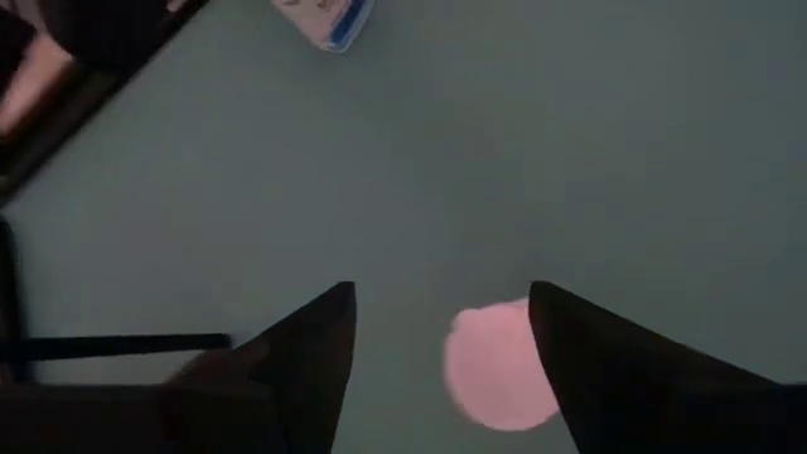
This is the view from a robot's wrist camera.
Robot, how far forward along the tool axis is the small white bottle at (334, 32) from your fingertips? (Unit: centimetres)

About 20.3 cm.

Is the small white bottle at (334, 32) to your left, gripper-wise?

Yep.

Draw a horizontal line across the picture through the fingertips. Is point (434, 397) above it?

Nope.

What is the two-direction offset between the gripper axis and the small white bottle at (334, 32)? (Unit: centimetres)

5.9 cm to the left and 8.7 cm up.

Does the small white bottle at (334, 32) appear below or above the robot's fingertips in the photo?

Above.

